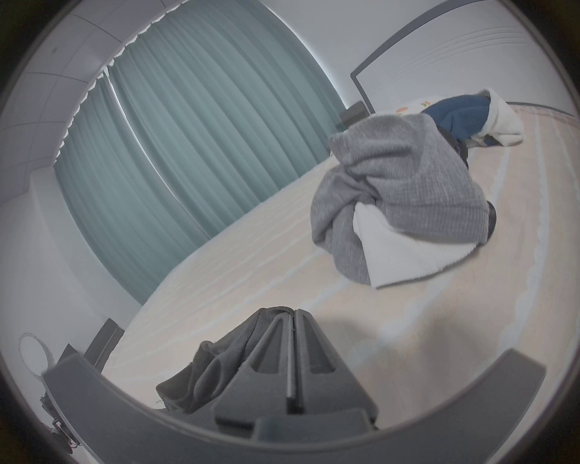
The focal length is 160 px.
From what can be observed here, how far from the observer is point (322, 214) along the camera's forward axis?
216 mm

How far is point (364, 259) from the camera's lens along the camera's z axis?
143 millimetres

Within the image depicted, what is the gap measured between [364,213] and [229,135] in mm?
1356

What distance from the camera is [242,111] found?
1.049 m

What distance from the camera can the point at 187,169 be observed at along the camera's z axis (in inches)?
45.29

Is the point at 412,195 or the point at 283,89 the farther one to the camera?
the point at 283,89

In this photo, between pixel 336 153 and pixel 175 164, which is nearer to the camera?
pixel 336 153

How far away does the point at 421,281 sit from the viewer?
0.110 meters

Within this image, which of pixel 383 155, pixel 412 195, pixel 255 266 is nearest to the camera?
pixel 412 195

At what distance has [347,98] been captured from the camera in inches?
40.30

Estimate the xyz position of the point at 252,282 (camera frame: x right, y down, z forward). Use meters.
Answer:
(-0.068, 0.091, 0.271)

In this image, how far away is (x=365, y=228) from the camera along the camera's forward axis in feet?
0.488

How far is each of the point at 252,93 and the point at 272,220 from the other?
1222mm

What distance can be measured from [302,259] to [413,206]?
0.576 feet

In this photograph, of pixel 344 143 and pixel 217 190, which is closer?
pixel 344 143

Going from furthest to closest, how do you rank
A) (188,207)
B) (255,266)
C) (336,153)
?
(188,207) → (255,266) → (336,153)

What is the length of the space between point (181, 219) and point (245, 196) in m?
0.671

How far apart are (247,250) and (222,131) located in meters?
1.184

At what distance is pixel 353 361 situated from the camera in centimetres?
9.3

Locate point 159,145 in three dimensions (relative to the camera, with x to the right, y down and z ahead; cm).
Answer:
(-114.8, -76.5, 101.4)

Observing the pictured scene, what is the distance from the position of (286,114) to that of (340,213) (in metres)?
1.336

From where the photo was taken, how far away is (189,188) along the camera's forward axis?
1.216 meters

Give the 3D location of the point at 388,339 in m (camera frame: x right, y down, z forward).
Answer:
(0.075, 0.082, 0.092)
